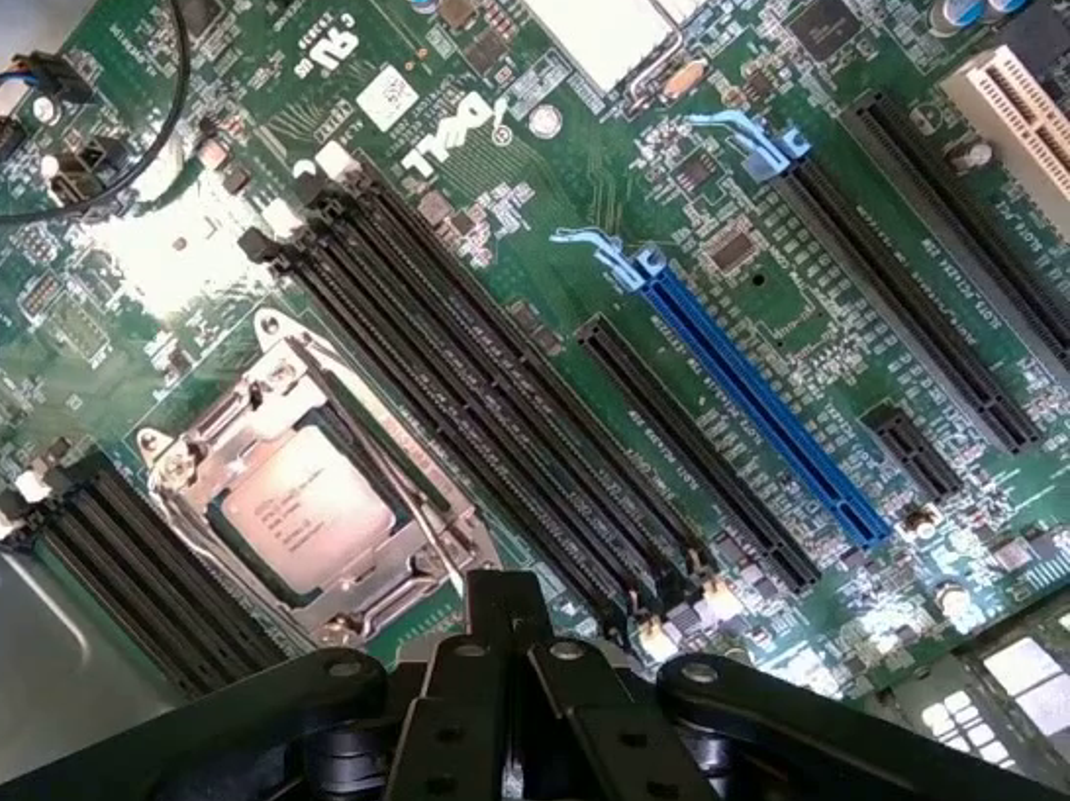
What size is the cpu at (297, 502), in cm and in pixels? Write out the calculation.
Actual size ≈ 4.1 cm
Edge pixels: (260, 460), (354, 565)
Size in the image = √((354 - 260)² + (565 - 460)²) = 141 px
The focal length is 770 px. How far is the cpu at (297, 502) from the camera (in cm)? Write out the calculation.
Distance = focal length · actual size / size in the image = 770 · 4.1 / 141 = 22.4 cm
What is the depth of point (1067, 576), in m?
0.196
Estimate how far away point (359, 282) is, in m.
0.211
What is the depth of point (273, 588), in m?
0.236
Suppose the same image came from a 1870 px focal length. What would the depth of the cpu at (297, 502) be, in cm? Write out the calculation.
Distance = focal length · actual size / size in the image = 1870 · 4.1 / 141 = 54.4 cm
